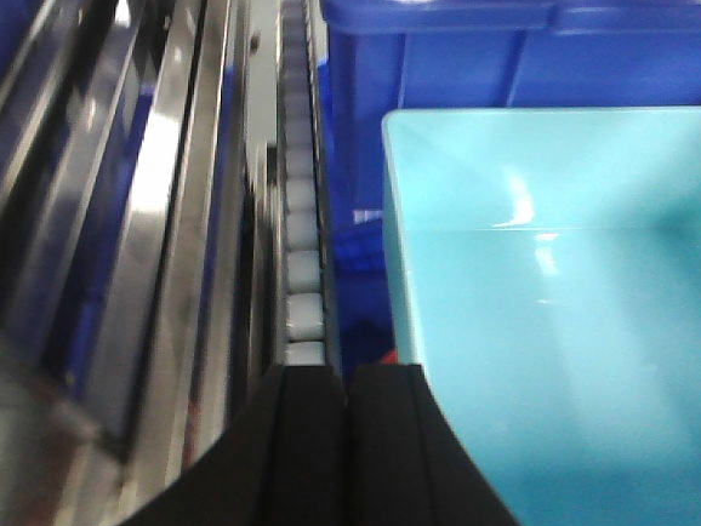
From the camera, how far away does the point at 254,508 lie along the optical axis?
0.240 feet

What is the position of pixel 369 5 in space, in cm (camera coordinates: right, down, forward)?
(0.9, -13.1, 30.1)

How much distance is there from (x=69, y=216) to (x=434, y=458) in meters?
0.41

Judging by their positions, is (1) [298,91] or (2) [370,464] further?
(1) [298,91]

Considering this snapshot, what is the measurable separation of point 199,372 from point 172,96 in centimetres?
25.0

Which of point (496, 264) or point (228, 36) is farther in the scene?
point (228, 36)

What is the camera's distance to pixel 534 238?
0.42m

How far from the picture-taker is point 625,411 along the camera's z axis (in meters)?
0.35

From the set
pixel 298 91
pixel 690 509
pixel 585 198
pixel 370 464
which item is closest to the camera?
pixel 370 464

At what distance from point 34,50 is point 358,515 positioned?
54.6 centimetres

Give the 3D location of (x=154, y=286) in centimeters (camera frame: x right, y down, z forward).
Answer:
(-12.0, 1.4, 36.7)

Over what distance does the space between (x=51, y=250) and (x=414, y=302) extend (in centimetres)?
26.4

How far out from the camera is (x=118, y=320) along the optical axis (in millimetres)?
355

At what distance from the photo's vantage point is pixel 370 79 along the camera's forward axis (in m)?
0.35

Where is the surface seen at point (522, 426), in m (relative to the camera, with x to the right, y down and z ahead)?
(0.094, 0.090, 0.341)

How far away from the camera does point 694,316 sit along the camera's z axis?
402 millimetres

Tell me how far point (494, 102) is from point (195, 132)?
0.23 m

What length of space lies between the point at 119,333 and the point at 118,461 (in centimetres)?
7.7

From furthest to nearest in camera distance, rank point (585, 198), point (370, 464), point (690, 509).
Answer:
point (585, 198)
point (690, 509)
point (370, 464)

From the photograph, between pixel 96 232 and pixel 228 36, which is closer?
pixel 96 232

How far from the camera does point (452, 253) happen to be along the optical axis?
40.2cm

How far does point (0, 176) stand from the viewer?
1.310 ft

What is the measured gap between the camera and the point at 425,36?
323 mm
